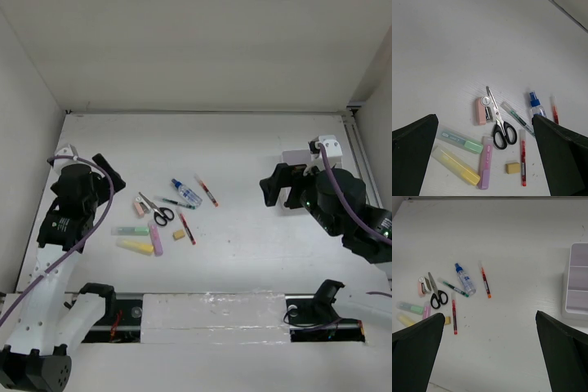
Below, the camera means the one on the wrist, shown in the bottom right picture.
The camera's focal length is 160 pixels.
Input: How far does the thin orange-red pen seen at column 485, row 282 sit from the gripper fingertips in centimetres?
Output: 38
